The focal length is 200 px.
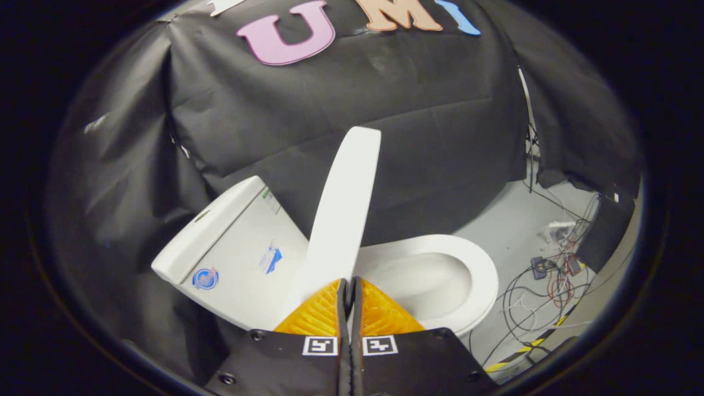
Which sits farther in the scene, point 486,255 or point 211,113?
point 211,113

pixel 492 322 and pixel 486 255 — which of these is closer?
pixel 486 255

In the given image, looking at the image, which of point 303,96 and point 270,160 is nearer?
point 303,96

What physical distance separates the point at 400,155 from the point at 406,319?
0.65 m

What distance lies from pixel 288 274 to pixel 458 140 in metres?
0.75

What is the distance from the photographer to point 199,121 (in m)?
0.52

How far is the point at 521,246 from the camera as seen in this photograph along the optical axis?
2.176ft

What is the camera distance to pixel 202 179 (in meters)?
0.55

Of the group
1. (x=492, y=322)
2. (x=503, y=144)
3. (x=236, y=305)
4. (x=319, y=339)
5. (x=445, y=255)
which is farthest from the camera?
(x=503, y=144)

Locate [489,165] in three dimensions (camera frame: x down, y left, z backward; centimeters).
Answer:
(-17.2, -60.3, -73.4)

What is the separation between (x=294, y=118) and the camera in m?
0.58

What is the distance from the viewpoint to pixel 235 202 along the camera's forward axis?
352 mm

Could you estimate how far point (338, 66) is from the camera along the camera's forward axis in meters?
0.51

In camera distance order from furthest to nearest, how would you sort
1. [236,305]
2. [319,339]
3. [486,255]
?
1. [486,255]
2. [236,305]
3. [319,339]

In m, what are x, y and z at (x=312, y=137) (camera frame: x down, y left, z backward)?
(-0.224, 0.125, -0.615)

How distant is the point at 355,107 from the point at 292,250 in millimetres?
513

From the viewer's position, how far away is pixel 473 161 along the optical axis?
2.336 feet

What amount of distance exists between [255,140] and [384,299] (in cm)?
66.4

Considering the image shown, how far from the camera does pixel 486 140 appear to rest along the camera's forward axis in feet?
2.21

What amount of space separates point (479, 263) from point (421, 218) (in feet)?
1.56

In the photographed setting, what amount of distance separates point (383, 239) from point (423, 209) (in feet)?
0.73

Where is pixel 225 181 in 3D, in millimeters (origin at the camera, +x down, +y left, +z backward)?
(-72, 459, -633)

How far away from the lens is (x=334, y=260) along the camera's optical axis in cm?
13.6
